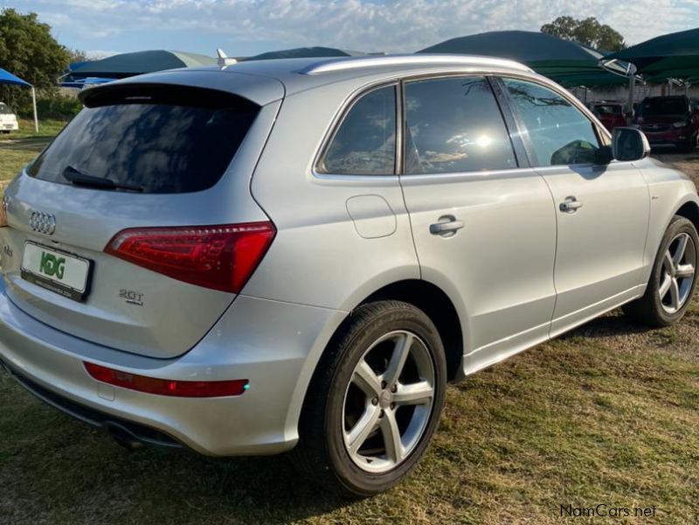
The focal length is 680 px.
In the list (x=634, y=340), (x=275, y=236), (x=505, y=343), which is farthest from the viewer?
(x=634, y=340)

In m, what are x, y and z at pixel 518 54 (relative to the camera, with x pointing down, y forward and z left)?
(-6.32, 20.56, -5.15)

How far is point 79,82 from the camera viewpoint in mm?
35312

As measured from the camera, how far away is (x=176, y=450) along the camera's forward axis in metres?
2.24

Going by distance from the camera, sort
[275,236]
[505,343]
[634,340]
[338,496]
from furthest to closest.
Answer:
[634,340]
[505,343]
[338,496]
[275,236]

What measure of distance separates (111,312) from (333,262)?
0.77 meters

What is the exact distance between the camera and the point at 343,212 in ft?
7.92

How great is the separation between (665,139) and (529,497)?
802 inches

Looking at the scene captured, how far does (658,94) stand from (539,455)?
4906 cm

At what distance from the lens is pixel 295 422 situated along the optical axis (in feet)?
7.59

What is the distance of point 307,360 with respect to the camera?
2266mm

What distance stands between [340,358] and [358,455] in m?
0.52

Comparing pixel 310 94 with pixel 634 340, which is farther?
pixel 634 340

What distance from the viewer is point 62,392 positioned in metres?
2.39

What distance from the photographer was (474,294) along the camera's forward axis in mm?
2939

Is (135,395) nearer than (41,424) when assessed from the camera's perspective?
Yes

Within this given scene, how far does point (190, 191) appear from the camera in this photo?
2.21 metres

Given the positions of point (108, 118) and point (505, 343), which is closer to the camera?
point (108, 118)

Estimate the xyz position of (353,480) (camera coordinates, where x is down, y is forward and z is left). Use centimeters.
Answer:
(82, 254, -1)

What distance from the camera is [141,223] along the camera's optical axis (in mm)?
2189

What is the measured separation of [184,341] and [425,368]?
1.08m

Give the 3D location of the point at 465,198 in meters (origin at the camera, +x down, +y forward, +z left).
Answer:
(-0.28, 2.89, -0.50)

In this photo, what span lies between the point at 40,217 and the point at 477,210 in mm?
1758
